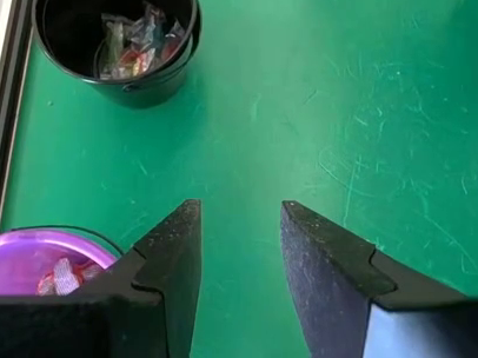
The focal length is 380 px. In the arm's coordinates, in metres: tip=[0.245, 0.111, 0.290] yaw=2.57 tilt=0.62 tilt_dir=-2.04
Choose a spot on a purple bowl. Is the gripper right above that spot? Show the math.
Purple bowl: pixel (5, 269)
Spot straight below the gripper: (241, 244)
Error right in the image: about -0.185 m
Error up in the image: about -0.021 m
Image right, in the arm's axes = (cos(yaw), sin(yaw)) = (cos(2.57), sin(2.57)) = (-0.841, 0.541)
Image up, in the arm's axes = (-sin(yaw), cos(yaw)) = (-0.541, -0.841)
Move = error right * image right + error up * image up = -0.185 * (-0.841, 0.541) + (-0.021) * (-0.541, -0.841) = (0.167, -0.082) m
Goal = tip + move = (0.245, 0.111) + (0.167, -0.082) = (0.412, 0.029) m
Length of the move = sqrt(0.167^2 + (-0.082)^2) = 0.186 m
Lined up (within 0.02 m)? 0.186 >= 0.02, so no
